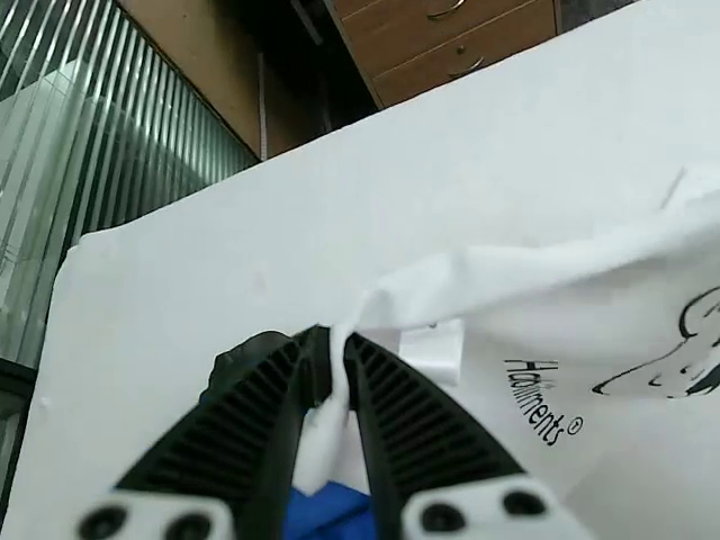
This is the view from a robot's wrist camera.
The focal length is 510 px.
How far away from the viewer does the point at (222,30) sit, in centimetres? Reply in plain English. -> The point at (222,30) is at a depth of 141.6 centimetres.
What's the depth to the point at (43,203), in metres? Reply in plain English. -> The camera sees the point at (43,203) at a depth of 0.760 metres.
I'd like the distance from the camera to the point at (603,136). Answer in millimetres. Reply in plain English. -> In this image, the depth of the point at (603,136) is roughly 434 millimetres.
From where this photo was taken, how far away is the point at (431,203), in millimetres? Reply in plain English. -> The point at (431,203) appears at a camera distance of 474 millimetres.
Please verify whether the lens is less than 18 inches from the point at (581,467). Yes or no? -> Yes
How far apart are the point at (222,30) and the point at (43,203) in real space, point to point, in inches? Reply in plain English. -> The distance of the point at (222,30) from the point at (43,203) is about 34.2 inches.
